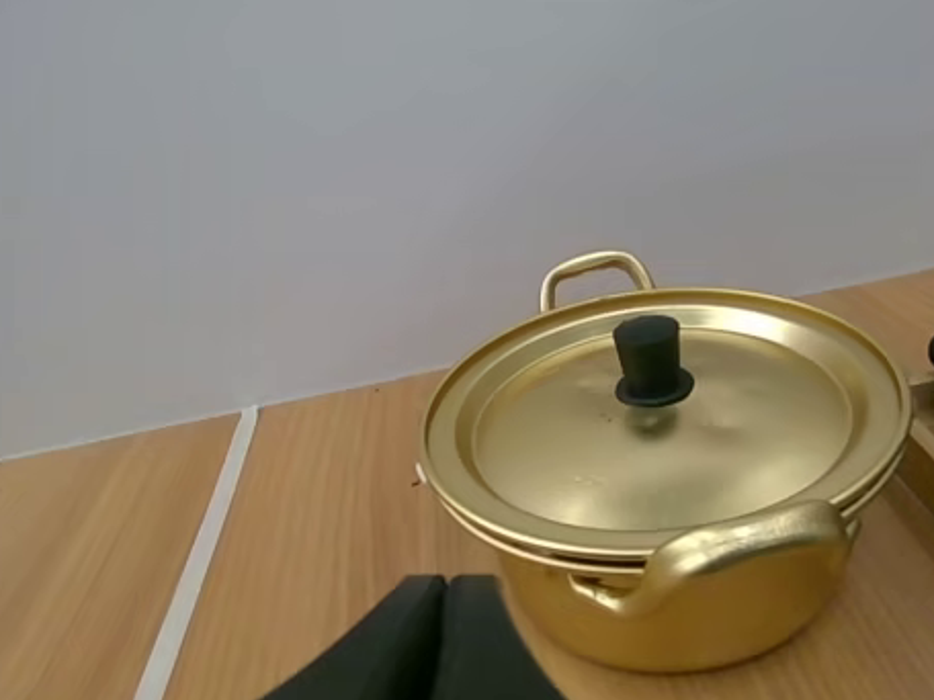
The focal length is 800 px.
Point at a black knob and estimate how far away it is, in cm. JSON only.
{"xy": [656, 379], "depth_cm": 27.3}
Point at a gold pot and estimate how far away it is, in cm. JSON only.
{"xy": [664, 455], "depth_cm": 25.4}
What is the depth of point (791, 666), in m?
0.268
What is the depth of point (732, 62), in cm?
42.3
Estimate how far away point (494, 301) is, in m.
0.480
